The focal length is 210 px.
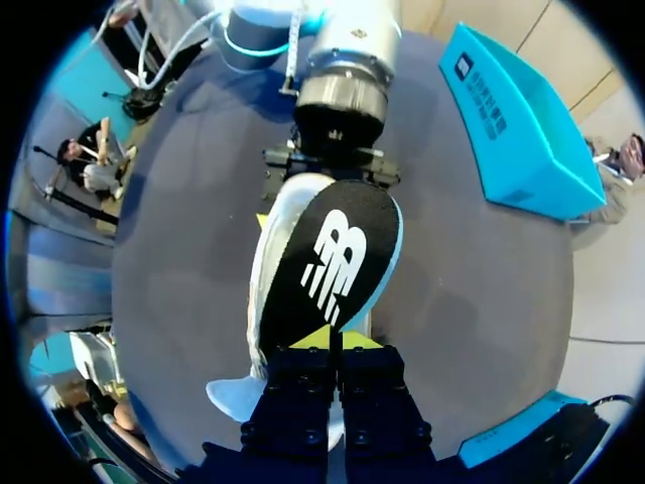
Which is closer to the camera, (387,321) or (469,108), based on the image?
(387,321)

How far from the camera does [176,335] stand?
8.47 inches

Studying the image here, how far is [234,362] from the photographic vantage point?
21.5 cm

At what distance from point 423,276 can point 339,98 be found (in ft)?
0.69

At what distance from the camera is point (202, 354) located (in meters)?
0.21

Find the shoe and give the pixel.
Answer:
(261,291)

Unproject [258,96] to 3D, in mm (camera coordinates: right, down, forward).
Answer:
(-134, -259, 277)

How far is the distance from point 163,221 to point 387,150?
1.129 feet

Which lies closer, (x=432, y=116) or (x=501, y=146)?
(x=501, y=146)

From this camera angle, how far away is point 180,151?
0.26m

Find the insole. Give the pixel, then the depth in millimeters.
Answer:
(328, 266), 108 millimeters

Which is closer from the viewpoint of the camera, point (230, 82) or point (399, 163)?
point (399, 163)

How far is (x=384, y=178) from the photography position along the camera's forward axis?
0.19 metres

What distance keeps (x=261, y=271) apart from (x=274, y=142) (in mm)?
205

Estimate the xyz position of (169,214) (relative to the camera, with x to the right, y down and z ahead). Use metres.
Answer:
(-0.248, -0.050, 0.242)

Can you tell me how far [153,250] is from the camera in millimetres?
232

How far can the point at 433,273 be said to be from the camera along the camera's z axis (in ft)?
0.79

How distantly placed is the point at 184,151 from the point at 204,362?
0.32m

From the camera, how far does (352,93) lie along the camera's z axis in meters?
0.11
